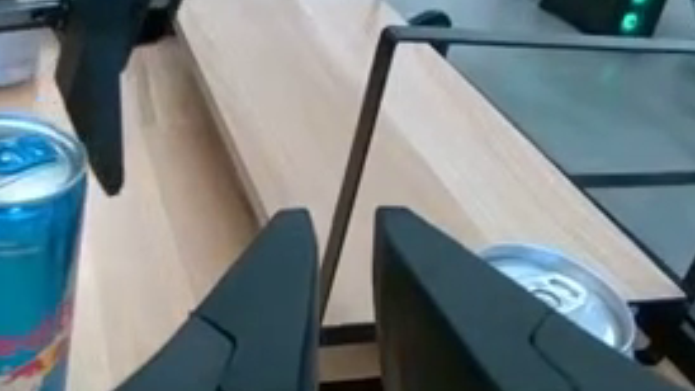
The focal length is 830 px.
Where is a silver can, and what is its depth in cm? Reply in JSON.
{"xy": [559, 278], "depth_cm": 26.9}
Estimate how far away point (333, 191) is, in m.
0.44
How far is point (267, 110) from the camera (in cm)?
51.3
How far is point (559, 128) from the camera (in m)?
2.61
